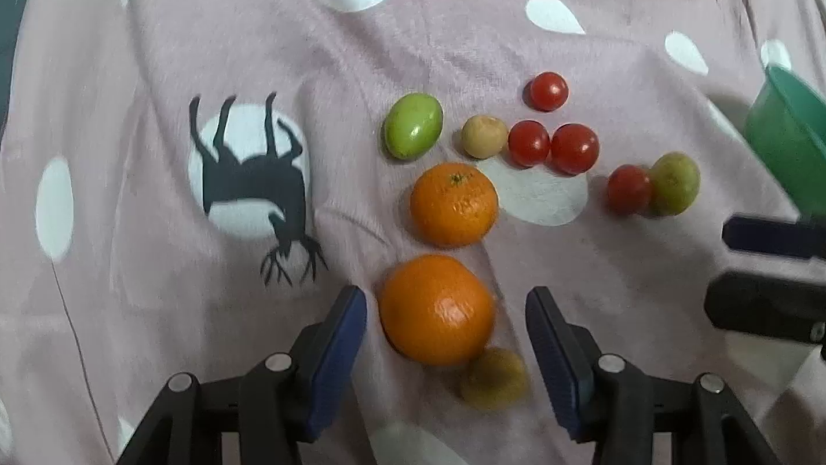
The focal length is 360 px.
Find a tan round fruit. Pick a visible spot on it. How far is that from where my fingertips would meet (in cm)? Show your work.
Where the fingertips would meet: pixel (450, 297), depth ~ 13.1 cm
Tan round fruit: pixel (484, 135), depth ~ 20.1 cm
Ahead = object depth - fingertip depth = 20.1 - 13.1 = 7.0 cm
Right of the fingertips ~ 2.0 cm
Down from the fingertips ~ -7.4 cm
Straight-line distance = sqrt(ahead**2 + right**2 + down**2) = sqrt(7.0**2 + 2.0**2 + (-7.4)**2) = 10.4 cm
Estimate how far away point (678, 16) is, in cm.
34.4
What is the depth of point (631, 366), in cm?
7.1
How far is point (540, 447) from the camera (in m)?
0.114
